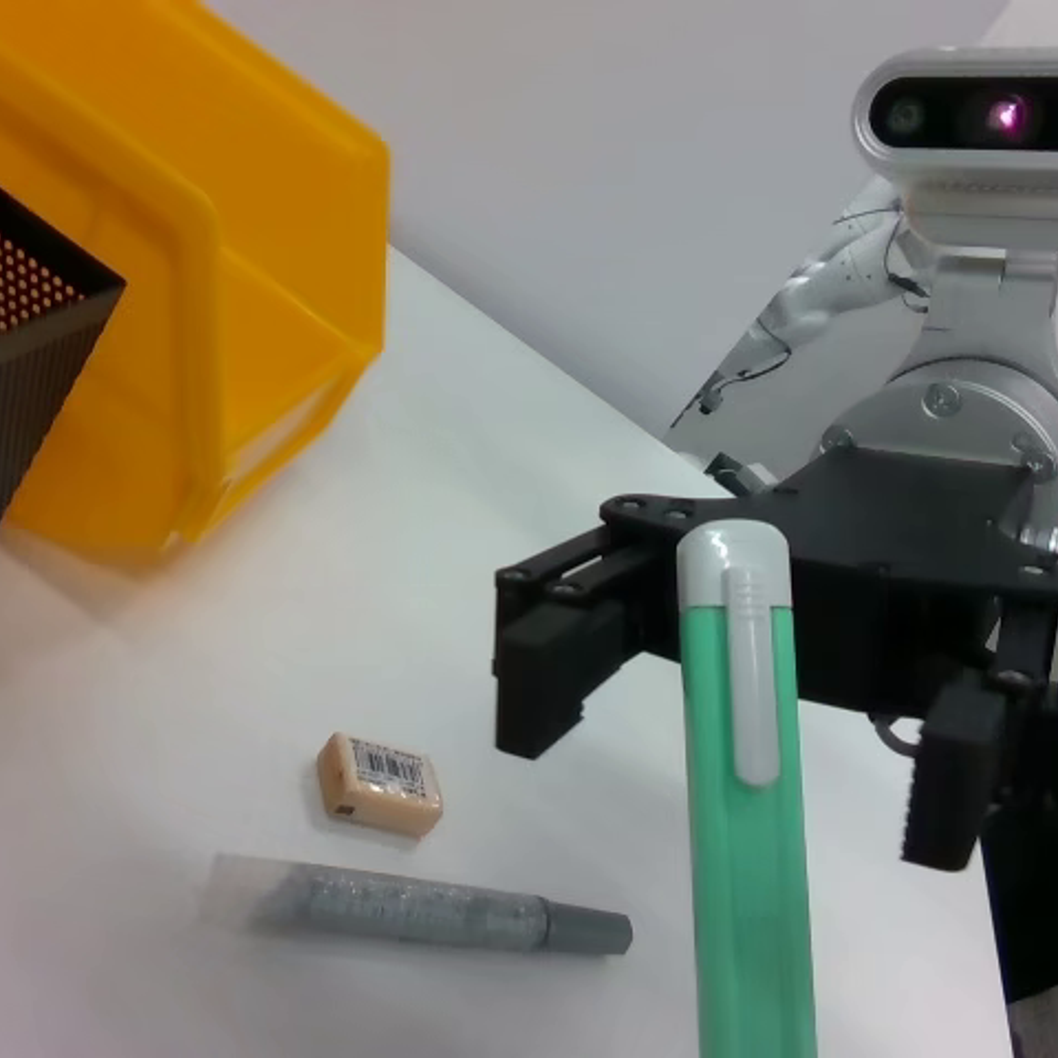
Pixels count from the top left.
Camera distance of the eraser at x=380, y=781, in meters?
0.367 meters
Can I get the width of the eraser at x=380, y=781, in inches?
0.9 inches
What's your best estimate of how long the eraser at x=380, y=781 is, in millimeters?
36 millimeters
